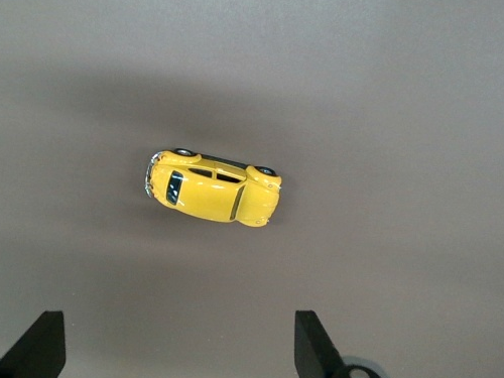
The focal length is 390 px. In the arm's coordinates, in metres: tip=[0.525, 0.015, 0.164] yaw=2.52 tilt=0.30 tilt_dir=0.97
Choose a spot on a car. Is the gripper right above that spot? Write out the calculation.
Car: at (211, 189)
Going straight down, the gripper lands at: (189, 187)
Gap right in the picture: about 0.016 m
Gap up in the picture: about -0.001 m
Picture right, in the arm's axes = (cos(yaw), sin(yaw)) = (cos(2.52), sin(2.52)) = (-0.813, 0.582)
Picture up, in the arm's axes = (-sin(yaw), cos(yaw)) = (-0.582, -0.813)
Move = gap right * picture right + gap up * picture up = 0.016 * (-0.813, 0.582) + (-0.001) * (-0.582, -0.813) = (-0.012, 0.010) m
Target = tip + move = (0.525, 0.015) + (-0.012, 0.010) = (0.513, 0.025) m
Distance to move = sqrt((-0.012)^2 + 0.010^2) = 0.016 m
Lined up (within 0.02 m)? 0.016 < 0.02, so yes
